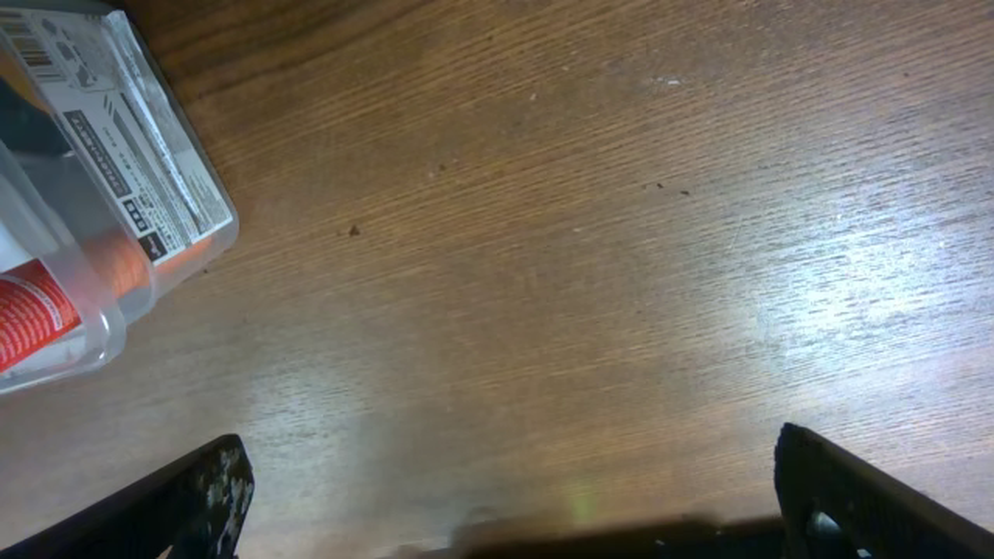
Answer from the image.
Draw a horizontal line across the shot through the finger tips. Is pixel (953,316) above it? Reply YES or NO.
YES.
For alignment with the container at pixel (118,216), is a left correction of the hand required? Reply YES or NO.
YES
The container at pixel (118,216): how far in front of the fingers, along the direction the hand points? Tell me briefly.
9.9 centimetres more.
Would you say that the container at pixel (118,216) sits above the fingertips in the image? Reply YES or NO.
YES.
